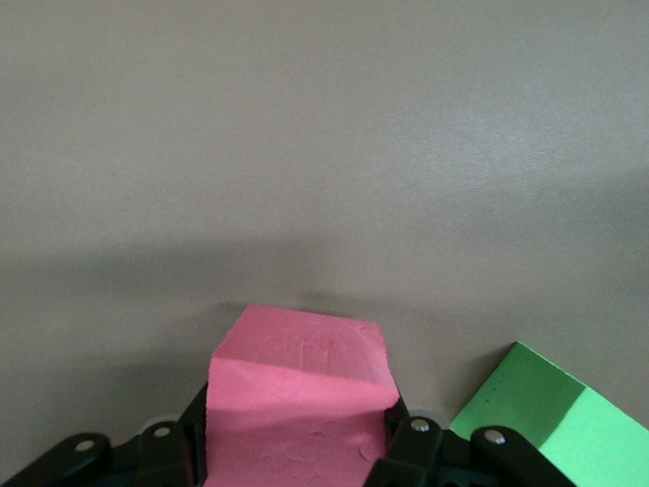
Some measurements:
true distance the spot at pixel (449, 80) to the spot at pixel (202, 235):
0.157 metres
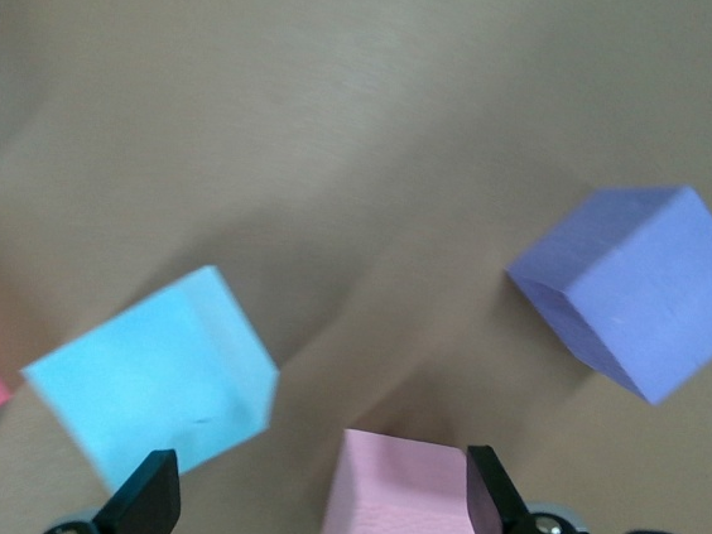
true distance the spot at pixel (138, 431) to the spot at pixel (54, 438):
0.090 metres
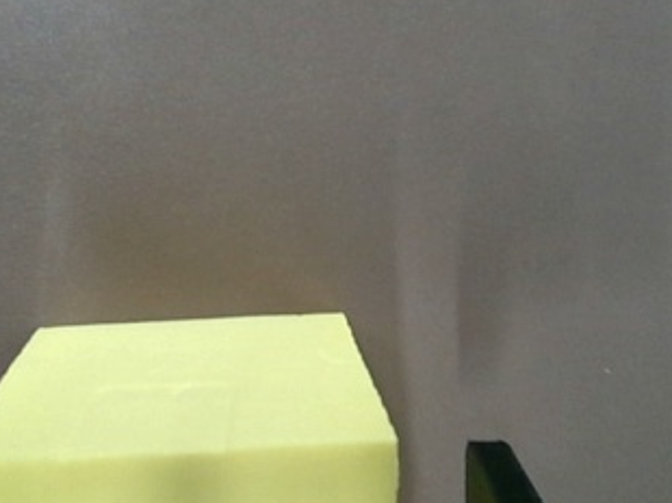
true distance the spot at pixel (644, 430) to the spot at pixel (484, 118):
0.077 metres
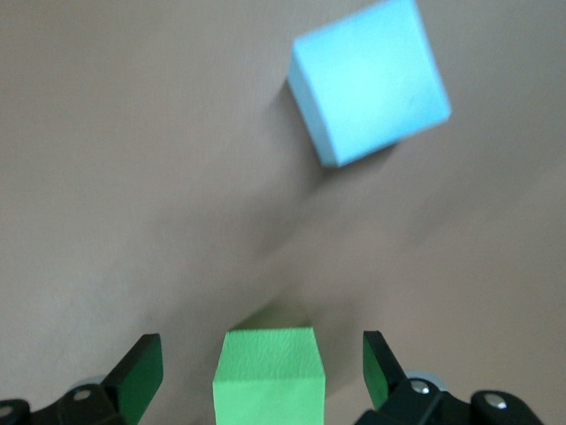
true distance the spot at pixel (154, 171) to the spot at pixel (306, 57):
0.121 metres
